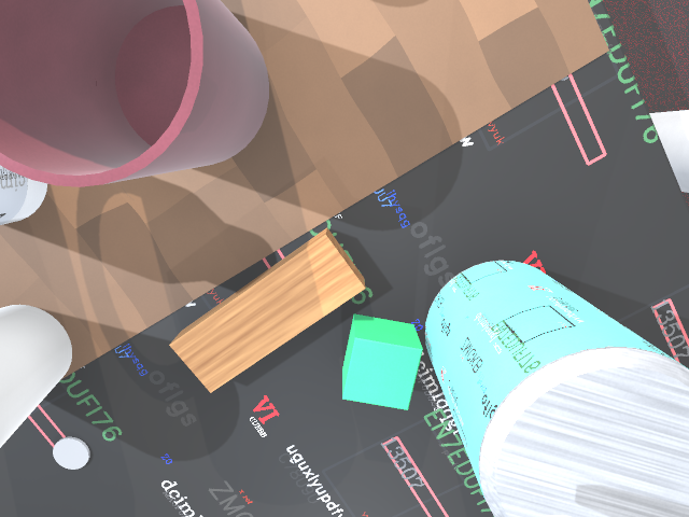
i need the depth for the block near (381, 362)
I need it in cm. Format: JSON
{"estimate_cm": 21.8}
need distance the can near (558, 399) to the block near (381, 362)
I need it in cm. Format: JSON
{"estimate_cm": 9.4}
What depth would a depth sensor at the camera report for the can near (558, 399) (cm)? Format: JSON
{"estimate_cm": 13.5}
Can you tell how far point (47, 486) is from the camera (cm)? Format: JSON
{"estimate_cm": 27.1}
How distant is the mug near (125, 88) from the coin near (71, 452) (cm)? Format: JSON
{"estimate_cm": 19.8}
